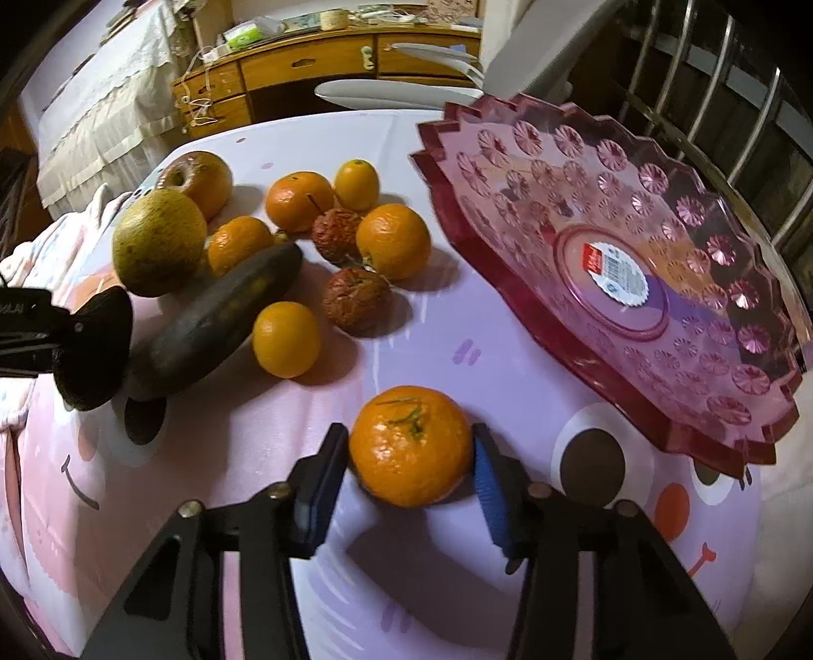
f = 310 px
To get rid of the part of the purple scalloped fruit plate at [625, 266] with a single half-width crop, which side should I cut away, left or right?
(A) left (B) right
B
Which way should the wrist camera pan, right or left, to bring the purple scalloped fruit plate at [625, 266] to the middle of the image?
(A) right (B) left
A
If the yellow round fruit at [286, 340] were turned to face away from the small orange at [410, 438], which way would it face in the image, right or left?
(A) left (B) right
A
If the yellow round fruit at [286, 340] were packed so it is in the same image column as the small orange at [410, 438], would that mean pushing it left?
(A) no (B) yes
A
